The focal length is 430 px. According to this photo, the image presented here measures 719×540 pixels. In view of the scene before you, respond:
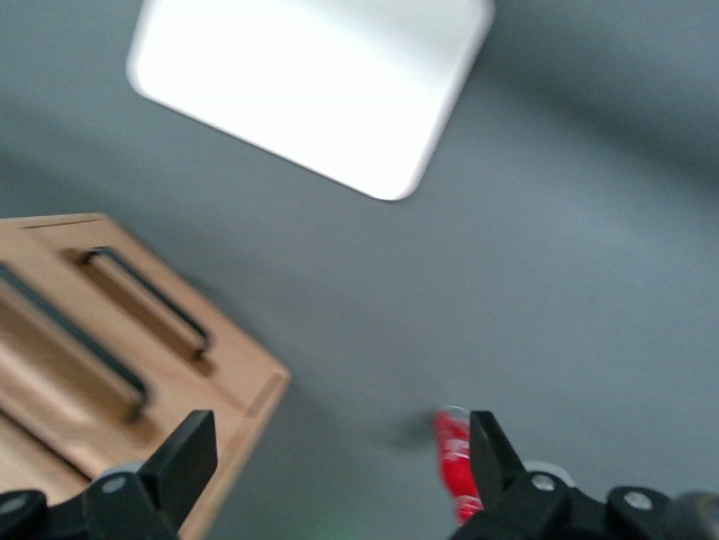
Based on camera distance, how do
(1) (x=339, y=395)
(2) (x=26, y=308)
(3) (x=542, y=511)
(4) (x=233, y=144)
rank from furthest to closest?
(1) (x=339, y=395) → (4) (x=233, y=144) → (2) (x=26, y=308) → (3) (x=542, y=511)

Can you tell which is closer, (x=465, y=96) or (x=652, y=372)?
(x=465, y=96)

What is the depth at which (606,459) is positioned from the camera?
2.011 ft

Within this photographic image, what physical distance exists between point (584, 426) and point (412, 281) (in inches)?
12.65

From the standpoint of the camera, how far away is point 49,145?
57.9 centimetres

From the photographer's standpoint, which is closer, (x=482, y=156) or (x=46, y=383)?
(x=46, y=383)

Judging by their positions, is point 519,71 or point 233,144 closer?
point 519,71

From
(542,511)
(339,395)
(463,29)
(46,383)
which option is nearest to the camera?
(542,511)

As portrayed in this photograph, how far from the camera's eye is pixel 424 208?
563 millimetres

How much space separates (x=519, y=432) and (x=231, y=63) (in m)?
0.63

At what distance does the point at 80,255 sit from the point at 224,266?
0.565 ft

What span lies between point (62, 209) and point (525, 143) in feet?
2.06

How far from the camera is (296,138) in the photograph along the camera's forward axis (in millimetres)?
557

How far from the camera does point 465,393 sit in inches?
23.93

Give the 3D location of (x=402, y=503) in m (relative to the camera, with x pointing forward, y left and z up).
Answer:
(0.649, -0.057, -0.351)

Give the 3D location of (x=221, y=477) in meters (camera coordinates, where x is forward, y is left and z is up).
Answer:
(0.386, 0.128, -0.186)

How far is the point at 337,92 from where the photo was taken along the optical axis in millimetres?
542

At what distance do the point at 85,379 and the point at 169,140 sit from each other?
34.2 centimetres

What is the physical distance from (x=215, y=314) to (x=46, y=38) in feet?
1.36

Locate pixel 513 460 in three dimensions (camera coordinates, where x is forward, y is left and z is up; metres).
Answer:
(0.107, -0.037, -0.047)

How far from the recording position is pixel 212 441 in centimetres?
14.0

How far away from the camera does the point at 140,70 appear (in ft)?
1.82

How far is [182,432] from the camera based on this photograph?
5.00 inches
